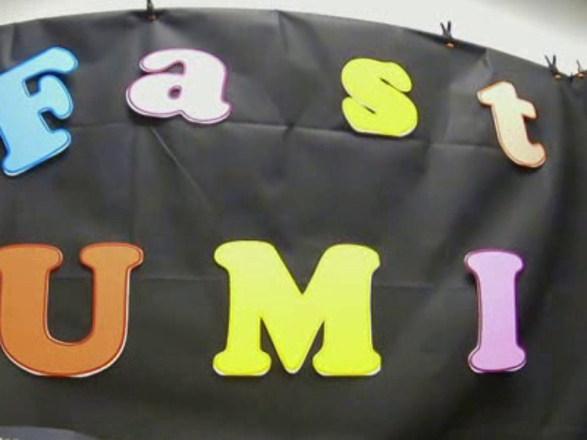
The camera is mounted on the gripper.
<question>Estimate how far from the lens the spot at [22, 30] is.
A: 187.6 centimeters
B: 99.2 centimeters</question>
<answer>B</answer>
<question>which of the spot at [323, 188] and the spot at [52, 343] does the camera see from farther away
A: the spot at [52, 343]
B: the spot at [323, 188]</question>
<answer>B</answer>
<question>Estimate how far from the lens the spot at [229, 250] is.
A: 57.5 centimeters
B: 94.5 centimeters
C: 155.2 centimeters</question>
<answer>B</answer>
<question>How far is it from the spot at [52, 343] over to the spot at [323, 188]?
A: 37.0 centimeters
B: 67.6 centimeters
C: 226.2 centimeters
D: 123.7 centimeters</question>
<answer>B</answer>
